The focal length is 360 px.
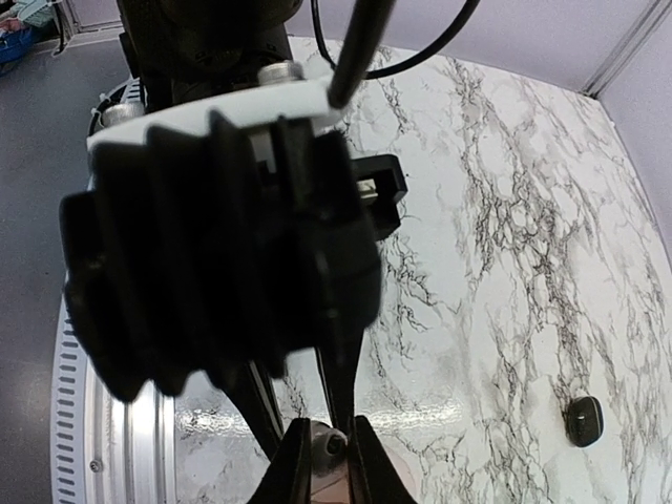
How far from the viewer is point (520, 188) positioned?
1.334 feet

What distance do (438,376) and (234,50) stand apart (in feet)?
0.977

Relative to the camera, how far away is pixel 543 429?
0.955 feet

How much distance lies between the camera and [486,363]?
314mm

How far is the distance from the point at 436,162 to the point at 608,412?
0.367 metres

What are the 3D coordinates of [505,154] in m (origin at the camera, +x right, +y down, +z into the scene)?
(0.234, -0.125, 0.426)

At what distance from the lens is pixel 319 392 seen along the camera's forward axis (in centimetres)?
28.5

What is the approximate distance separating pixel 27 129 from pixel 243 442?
0.470m

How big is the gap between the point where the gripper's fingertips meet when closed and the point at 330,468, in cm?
1.5

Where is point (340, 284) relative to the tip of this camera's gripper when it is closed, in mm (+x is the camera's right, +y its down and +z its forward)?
(0, -49, -62)

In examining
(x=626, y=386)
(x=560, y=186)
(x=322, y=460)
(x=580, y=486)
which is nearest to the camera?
(x=322, y=460)

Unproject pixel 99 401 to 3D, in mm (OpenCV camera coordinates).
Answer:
(-198, 132, 253)

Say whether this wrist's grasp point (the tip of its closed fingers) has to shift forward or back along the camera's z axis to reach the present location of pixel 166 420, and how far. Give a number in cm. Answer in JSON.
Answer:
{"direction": "forward", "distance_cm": 16.4}

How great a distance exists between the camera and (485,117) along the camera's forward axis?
450mm

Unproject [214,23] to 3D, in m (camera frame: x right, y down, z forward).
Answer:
(-0.035, -0.071, 0.094)

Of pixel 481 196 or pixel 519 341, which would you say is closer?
pixel 519 341

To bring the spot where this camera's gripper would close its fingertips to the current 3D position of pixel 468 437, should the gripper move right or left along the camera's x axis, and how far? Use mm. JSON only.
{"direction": "right", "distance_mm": 128}

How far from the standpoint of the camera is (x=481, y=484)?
0.871 feet

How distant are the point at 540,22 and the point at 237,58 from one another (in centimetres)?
64.7

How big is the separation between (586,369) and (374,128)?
376 mm

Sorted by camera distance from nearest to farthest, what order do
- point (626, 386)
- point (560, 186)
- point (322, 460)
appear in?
point (322, 460)
point (626, 386)
point (560, 186)

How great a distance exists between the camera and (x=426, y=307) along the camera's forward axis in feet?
1.078

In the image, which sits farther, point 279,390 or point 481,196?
point 481,196

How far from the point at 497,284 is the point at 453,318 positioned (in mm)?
68

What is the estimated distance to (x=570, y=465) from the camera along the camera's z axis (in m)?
0.277

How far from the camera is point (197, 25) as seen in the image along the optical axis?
3.63 inches

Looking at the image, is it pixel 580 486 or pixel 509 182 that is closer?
pixel 580 486
